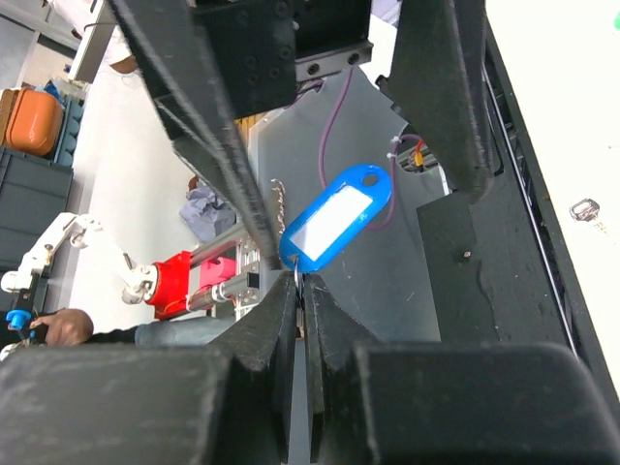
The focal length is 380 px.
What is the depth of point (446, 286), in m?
0.478
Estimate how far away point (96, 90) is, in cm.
252.4
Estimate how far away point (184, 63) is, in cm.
11.0
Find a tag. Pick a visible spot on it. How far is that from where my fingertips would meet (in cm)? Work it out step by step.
Where the fingertips would meet: at (300, 279), depth: about 14.9 cm
Tag: at (352, 201), depth: about 13.4 cm
Forward = object depth - fingertip depth = 13.4 - 14.9 = -1.5 cm
Right of the fingertips: about 1.8 cm
Down from the fingertips: about -2.9 cm
Straight-line distance = sqrt(forward^2 + right^2 + down^2) = sqrt((-1.5)^2 + 1.8^2 + (-2.9)^2) = 3.7 cm
